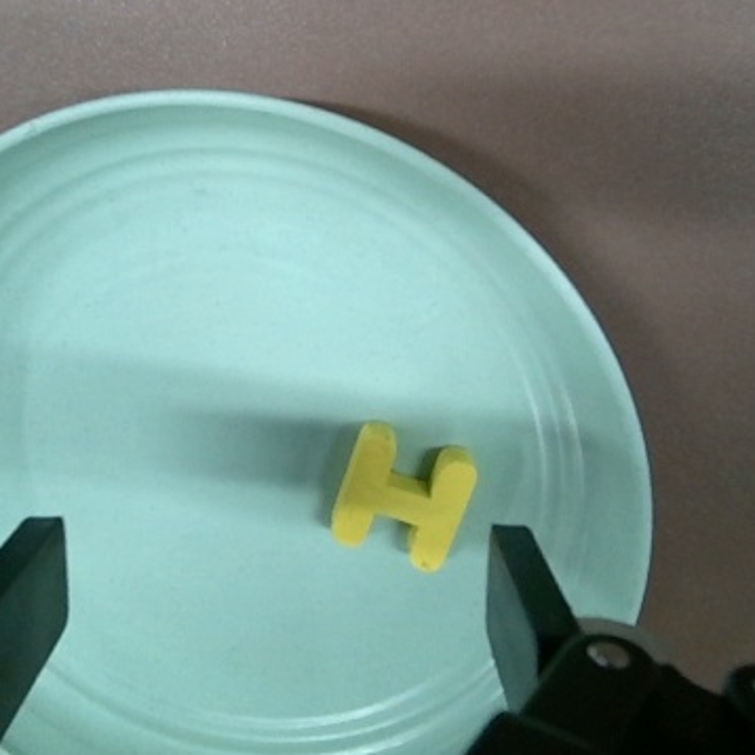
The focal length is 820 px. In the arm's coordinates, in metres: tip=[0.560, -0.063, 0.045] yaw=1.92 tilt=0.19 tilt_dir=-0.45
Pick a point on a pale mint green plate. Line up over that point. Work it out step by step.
Pale mint green plate: pixel (173, 361)
Where the gripper would land: (314, 465)
Offset right in the picture ~ -0.036 m
Offset up in the picture ~ 0.027 m
Picture right, in the arm's axes = (cos(yaw), sin(yaw)) = (cos(1.92), sin(1.92)) = (-0.342, 0.940)
Picture up, in the arm's axes = (-sin(yaw), cos(yaw)) = (-0.940, -0.342)
Move = offset right * picture right + offset up * picture up = -0.036 * (-0.342, 0.940) + 0.027 * (-0.940, -0.342) = (-0.013, -0.043) m
New position = tip + move = (0.560, -0.063) + (-0.013, -0.043) = (0.547, -0.106) m
Length of the move = sqrt((-0.013)**2 + (-0.043)**2) = 0.045 m
Lined up before moving (within 0.02 m)? 0.045 >= 0.02, so no
